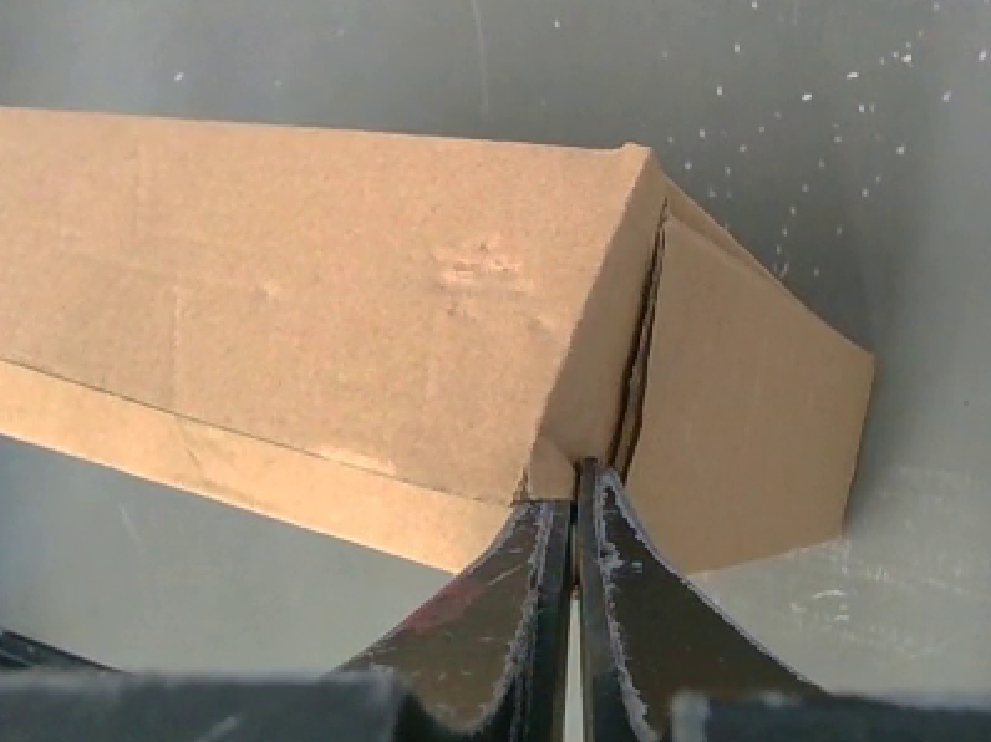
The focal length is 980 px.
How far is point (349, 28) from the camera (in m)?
0.41
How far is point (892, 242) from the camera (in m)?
0.31
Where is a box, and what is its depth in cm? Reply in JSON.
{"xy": [372, 339], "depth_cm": 14.5}
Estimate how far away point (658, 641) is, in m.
0.08
